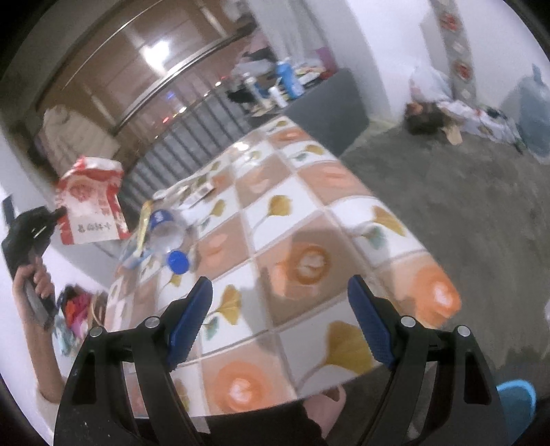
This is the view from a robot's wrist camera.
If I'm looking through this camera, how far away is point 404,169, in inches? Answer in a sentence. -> Point 404,169 has a depth from the camera of 31.0 inches.
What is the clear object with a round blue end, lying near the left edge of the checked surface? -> A plastic bottle
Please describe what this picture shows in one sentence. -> A bed with a checked, leaf-patterned sheet stands in a room with a grey floor, with assorted items at its far end, a red and white item held by a gripper on the left, and dark gripper fingers in the foreground.
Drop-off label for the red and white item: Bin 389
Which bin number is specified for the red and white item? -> Bin 389
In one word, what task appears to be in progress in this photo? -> Tidying
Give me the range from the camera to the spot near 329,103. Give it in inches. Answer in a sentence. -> The spot near 329,103 appears at a camera distance of 37.6 inches.
